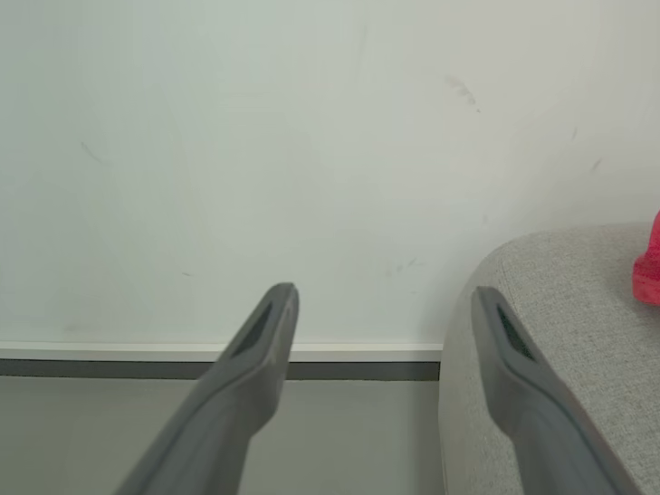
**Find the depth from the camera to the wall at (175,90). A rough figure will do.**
Maybe 50 cm.

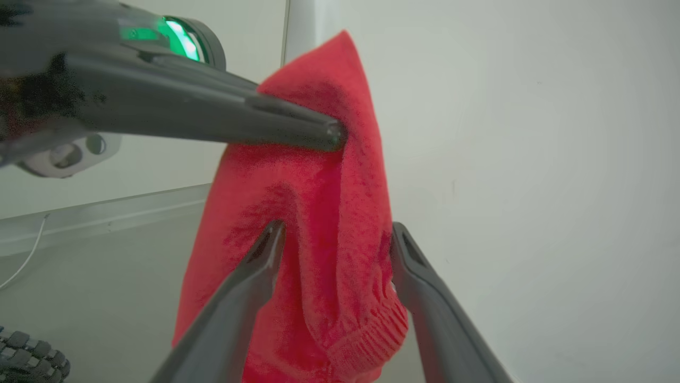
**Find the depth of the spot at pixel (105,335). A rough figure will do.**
Maybe 39 cm.

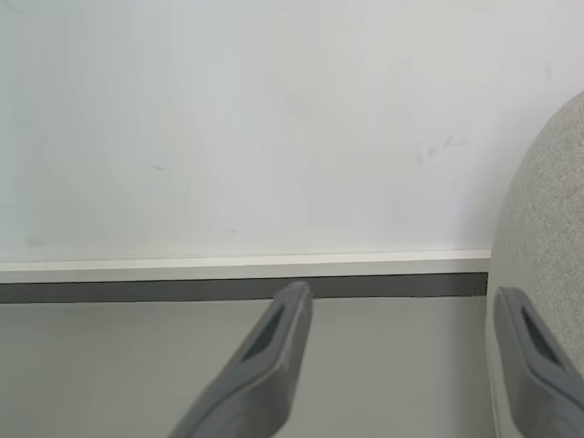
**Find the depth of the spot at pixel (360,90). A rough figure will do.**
Maybe 44 cm.

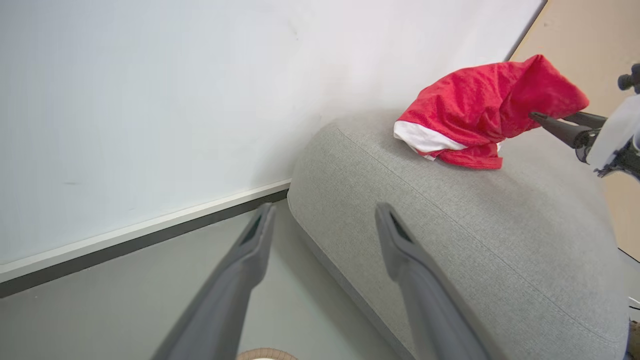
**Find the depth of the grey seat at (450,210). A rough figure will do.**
Maybe 34 cm.

